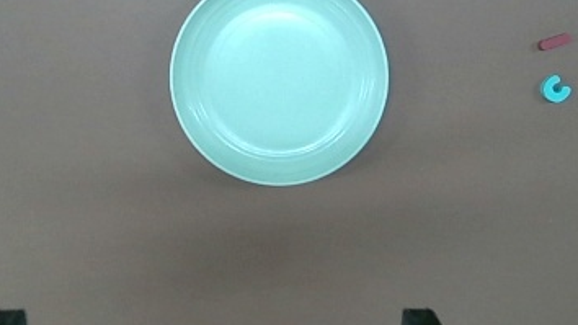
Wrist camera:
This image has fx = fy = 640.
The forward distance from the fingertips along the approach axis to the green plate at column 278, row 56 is 43.0 cm.
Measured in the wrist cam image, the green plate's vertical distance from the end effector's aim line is 5.0 cm up.
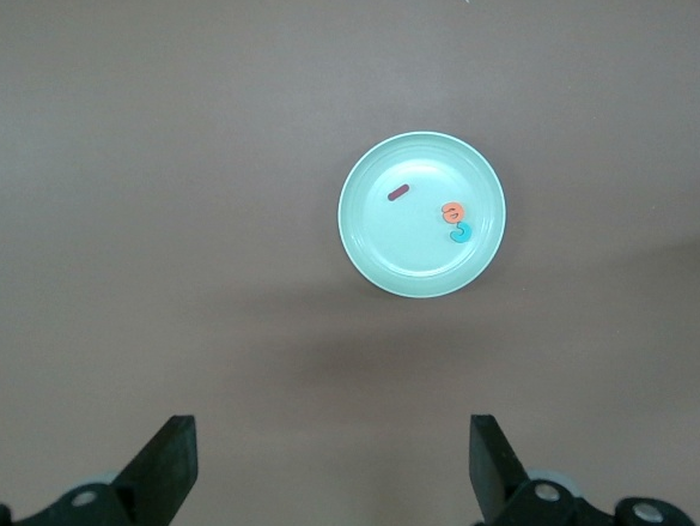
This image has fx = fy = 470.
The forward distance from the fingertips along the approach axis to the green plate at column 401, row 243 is 41.3 cm.
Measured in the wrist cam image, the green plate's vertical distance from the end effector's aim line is 3.3 cm up.
